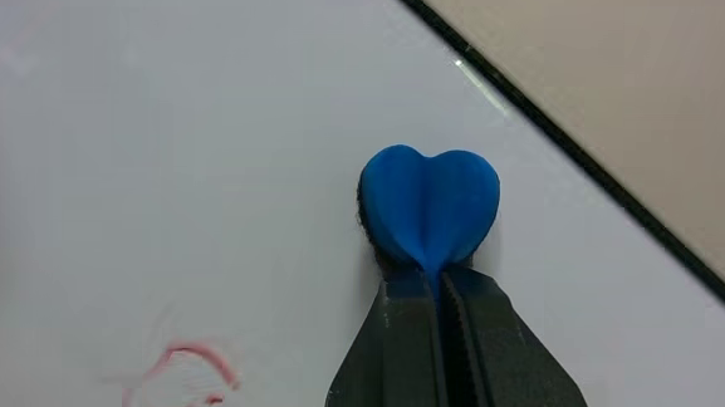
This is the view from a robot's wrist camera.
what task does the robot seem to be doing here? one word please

wiping

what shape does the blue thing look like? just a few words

like a heart

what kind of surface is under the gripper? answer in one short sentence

it's a smooth, shiny white surface with a dark edge.

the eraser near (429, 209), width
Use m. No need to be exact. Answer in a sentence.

For the eraser near (429, 209), the width is 0.03 m.

